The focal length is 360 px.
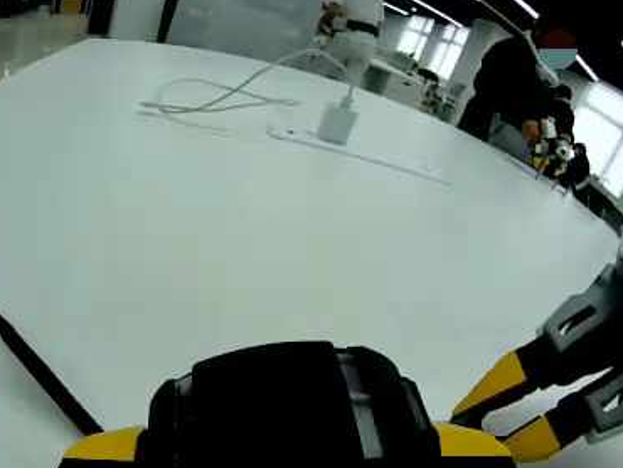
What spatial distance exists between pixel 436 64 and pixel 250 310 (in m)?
6.693

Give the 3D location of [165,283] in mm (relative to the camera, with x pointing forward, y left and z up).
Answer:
(195, 85, -28)

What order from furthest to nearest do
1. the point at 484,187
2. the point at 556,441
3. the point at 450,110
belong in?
the point at 450,110, the point at 484,187, the point at 556,441

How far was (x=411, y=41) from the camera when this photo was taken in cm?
573.3

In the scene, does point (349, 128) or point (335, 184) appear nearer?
point (335, 184)

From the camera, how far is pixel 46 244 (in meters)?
0.181

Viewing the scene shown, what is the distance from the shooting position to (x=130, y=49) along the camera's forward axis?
68.8 centimetres

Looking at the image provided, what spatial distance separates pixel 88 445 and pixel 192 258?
0.505 ft

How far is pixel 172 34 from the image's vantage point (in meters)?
0.858

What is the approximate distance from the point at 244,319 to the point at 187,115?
322 millimetres

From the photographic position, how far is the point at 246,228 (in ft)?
0.872

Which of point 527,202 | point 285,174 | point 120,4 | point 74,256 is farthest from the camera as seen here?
point 120,4

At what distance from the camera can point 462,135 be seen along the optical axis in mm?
1111

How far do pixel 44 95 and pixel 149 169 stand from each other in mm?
270

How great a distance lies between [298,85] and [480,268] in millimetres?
611

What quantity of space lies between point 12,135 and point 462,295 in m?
0.473

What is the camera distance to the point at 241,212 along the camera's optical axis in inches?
11.02

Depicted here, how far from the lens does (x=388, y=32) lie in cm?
572.9

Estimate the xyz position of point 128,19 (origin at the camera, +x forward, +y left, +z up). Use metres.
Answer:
(3.375, 2.176, 2.699)

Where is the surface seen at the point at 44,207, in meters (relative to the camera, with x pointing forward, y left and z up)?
(0.205, 0.191, 0.024)

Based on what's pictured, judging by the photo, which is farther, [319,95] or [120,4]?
[120,4]

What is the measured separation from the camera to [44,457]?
9.2 cm
